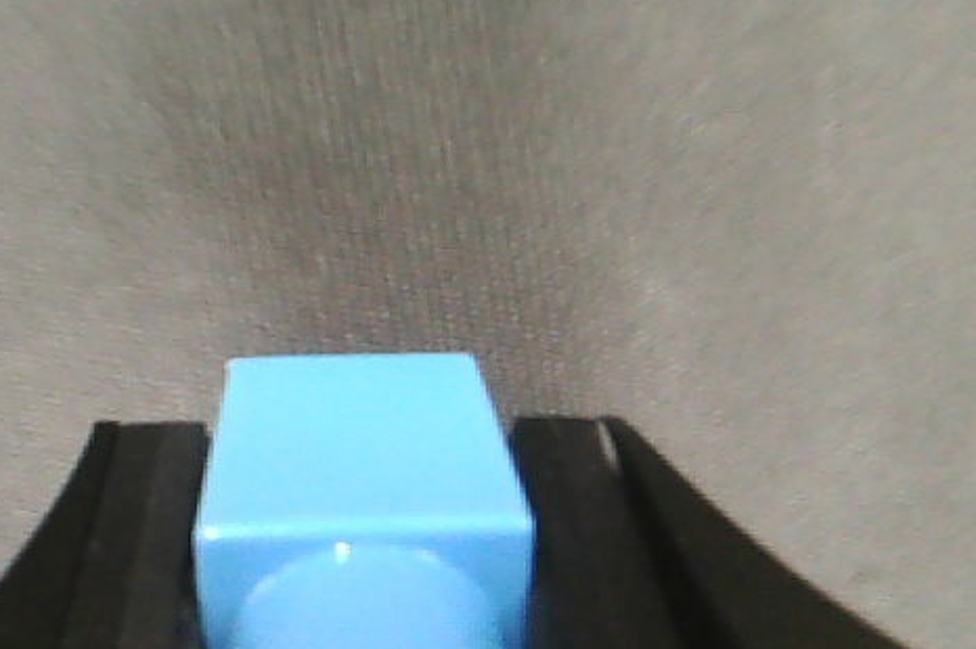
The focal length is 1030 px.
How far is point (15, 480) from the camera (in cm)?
19.2
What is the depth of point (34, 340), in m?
0.188
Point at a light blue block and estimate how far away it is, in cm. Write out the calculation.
Pixel: (363, 536)
Edges: (195, 549), (530, 555)
Apparent size = sqrt((530 - 195)^2 + (555 - 549)^2) = 335 px
True size ≈ 2.7 cm
Distance from the camera = focal length * true size / apparent size = 1030 * 2.7 / 335 = 8.3 cm
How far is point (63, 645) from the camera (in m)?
0.078
